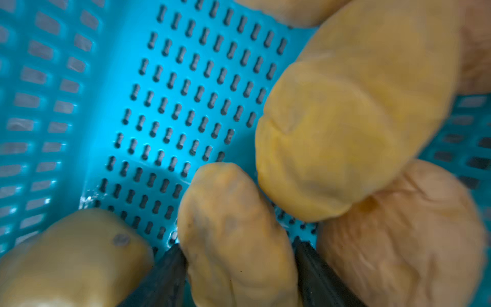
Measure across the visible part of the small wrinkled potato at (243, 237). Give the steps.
Real size ≈ 4.6 cm
Edges: (182, 251), (284, 229)
Size in pixels = √((284 - 182)² + (251 - 229)²) = 104 px
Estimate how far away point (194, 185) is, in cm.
7.6
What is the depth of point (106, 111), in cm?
10.3
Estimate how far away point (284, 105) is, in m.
0.061
